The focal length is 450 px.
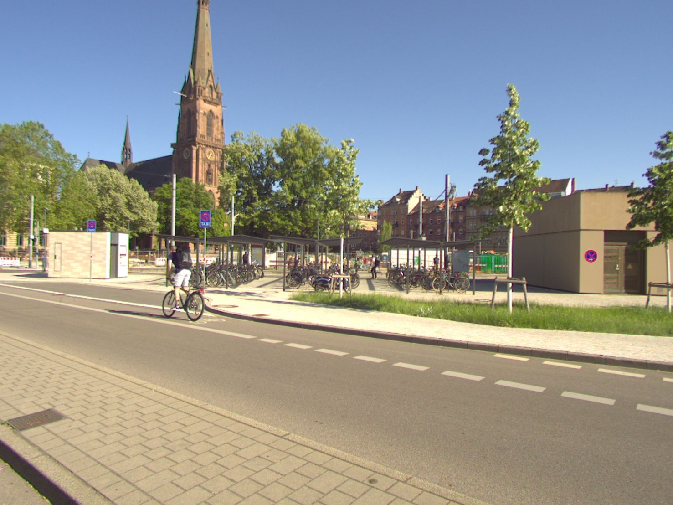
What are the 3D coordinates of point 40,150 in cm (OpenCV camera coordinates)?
(-4393, -1476, 6432)

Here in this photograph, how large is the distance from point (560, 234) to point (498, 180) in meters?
13.1

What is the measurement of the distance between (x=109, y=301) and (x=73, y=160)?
6449 cm

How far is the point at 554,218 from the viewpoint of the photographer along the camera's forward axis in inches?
948

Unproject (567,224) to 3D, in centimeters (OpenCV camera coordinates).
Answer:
(1105, -133, 2261)

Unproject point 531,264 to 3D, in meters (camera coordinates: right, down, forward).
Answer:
(11.18, 0.63, 27.02)

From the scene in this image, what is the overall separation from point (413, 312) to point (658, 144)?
30.6 feet

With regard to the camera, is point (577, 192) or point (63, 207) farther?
point (63, 207)

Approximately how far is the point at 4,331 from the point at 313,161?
60.9 metres

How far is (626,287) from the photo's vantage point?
21.6m

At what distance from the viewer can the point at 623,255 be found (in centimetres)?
2166

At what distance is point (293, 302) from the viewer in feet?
54.0

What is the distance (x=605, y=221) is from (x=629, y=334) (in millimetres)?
12891

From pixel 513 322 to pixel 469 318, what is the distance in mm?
1053

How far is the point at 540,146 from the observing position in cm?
1210

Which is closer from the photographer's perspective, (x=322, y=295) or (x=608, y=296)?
(x=322, y=295)

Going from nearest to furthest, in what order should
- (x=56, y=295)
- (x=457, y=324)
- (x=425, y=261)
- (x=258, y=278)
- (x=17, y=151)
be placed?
(x=457, y=324) → (x=56, y=295) → (x=258, y=278) → (x=425, y=261) → (x=17, y=151)

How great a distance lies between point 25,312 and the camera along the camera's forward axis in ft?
37.0

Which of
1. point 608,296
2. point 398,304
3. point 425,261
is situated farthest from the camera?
point 425,261

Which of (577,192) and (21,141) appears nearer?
(577,192)

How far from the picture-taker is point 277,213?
64983mm

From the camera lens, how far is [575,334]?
9671 millimetres

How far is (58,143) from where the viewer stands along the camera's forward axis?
6775 centimetres
